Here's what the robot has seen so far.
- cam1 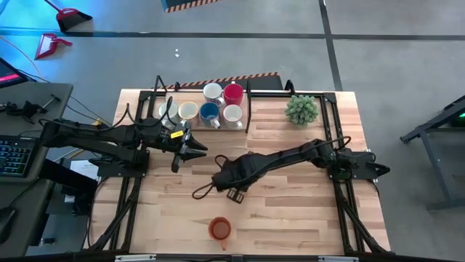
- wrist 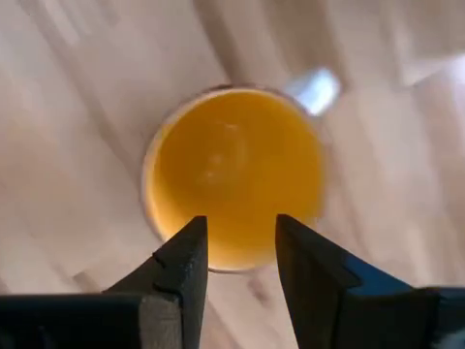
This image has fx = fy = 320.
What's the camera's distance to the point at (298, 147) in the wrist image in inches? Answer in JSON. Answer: {"answer_in": 5.9}
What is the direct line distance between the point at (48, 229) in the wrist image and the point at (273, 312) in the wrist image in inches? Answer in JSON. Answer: {"answer_in": 7.8}
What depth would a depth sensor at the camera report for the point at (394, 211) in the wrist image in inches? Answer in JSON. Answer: {"answer_in": 11.0}
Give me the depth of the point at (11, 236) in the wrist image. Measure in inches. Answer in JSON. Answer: {"answer_in": 8.7}
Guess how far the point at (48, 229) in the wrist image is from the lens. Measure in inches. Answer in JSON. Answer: {"answer_in": 8.9}
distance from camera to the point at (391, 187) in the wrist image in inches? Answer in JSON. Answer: {"answer_in": 10.8}
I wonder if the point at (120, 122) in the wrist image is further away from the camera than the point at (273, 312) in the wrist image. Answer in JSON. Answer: {"answer": false}
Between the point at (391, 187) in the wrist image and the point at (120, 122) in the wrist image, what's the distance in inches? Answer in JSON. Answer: {"answer_in": 8.9}
